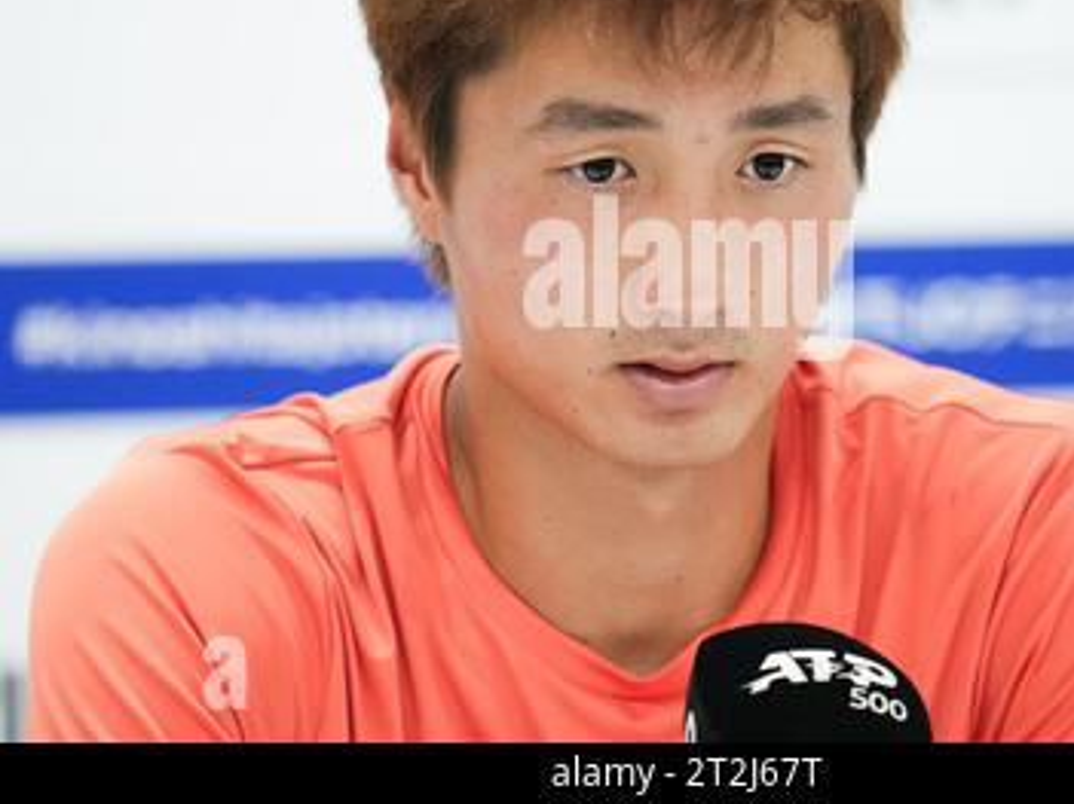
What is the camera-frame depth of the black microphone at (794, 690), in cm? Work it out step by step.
Edges: (685, 700), (923, 700)
Real size across the line of sight ≈ 7.9 cm
Size in the image = 923 - 685 = 238 px
Focal length ≈ 9020 px
Depth = focal length × real size / size in the image = 9020 × 7.9 / 238 = 299.4 cm
